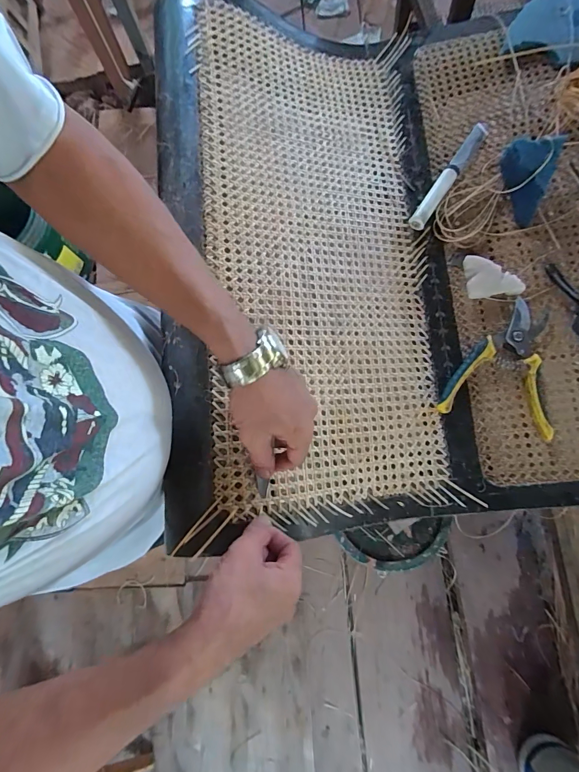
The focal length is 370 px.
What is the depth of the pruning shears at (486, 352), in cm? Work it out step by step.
Edges: (545, 316), (545, 442)
Real span across the line of sight ~ 16.2 cm
Span in pixels = 442 - 316 = 126 px
Distance = focal length * real span / span in pixels = 370 * 16.2 / 126 = 47.6 cm
